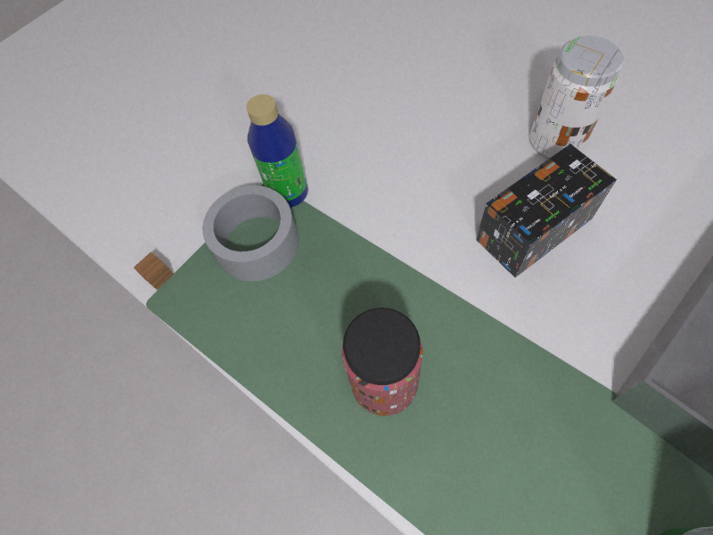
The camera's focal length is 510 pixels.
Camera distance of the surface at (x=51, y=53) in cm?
79.9 cm
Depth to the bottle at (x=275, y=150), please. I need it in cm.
53.6 cm
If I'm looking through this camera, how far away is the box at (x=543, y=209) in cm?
51.4 cm
